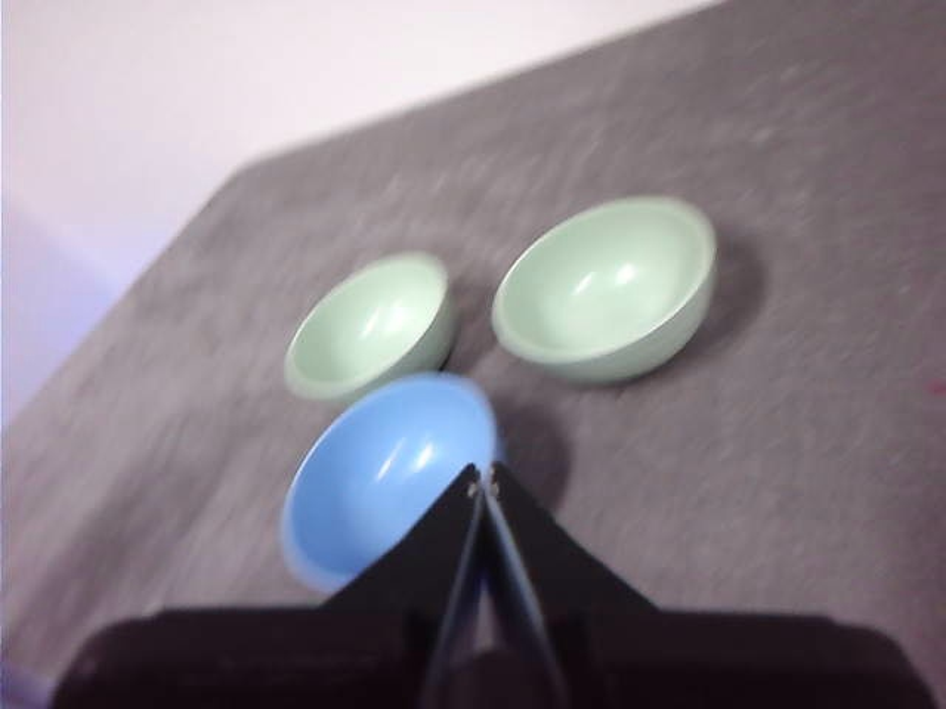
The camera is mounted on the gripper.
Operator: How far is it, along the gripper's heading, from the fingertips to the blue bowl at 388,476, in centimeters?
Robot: 25.7 cm
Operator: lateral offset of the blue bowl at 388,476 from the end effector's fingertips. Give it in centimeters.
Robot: left by 6.2 cm
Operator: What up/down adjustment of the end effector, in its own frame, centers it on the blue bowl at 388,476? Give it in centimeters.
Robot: down by 15.8 cm
